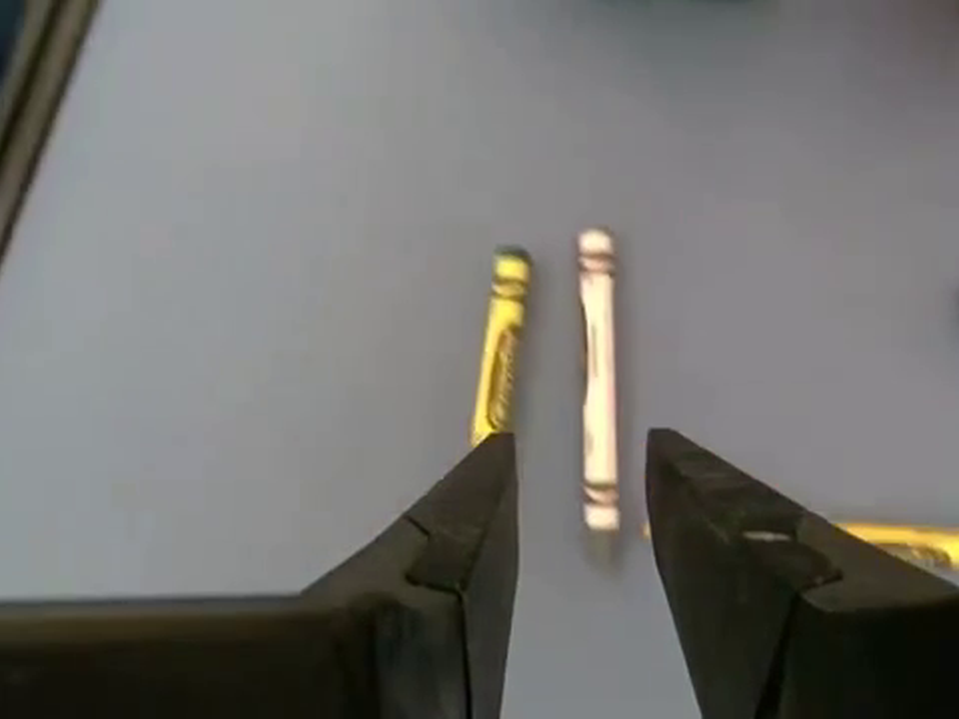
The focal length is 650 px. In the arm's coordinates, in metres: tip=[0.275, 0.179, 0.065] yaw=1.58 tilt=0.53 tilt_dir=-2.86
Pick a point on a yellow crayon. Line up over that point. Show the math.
Yellow crayon: at (512, 266)
Spot straight below the gripper: (599, 465)
Offset right in the image: about -0.023 m
Offset up in the image: about 0.052 m
Image right, in the arm's axes = (cos(yaw), sin(yaw)) = (cos(1.58), sin(1.58)) = (-0.009, 1.000)
Image up, in the arm's axes = (-sin(yaw), cos(yaw)) = (-1.000, -0.009)
Move = offset right * image right + offset up * image up = -0.023 * (-0.009, 1.000) + 0.052 * (-1.000, -0.009) = (-0.052, -0.023) m
Goal = tip + move = (0.275, 0.179) + (-0.052, -0.023) = (0.223, 0.156) m
Length of the move = sqrt((-0.052)^2 + (-0.023)^2) = 0.057 m
Lined up before moving (within 0.02 m)? 0.057 >= 0.02, so no
